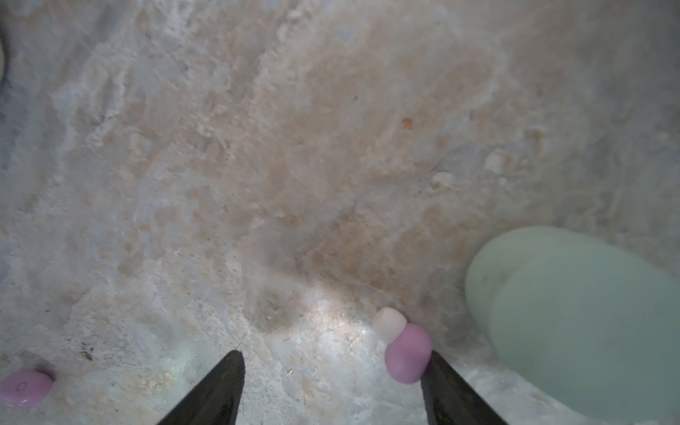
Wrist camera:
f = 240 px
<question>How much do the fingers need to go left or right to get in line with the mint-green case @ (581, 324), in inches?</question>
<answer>To be in line with the mint-green case @ (581, 324), the fingertips should slide 2.6 inches right.</answer>
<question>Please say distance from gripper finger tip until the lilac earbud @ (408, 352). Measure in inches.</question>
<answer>The Euclidean distance from the gripper fingertips to the lilac earbud @ (408, 352) is 1.2 inches.</answer>
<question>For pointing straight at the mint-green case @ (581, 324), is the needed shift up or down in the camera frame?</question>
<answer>Going by the hand-eye camera, the hand must shift toward the mint-green case @ (581, 324) up.</answer>
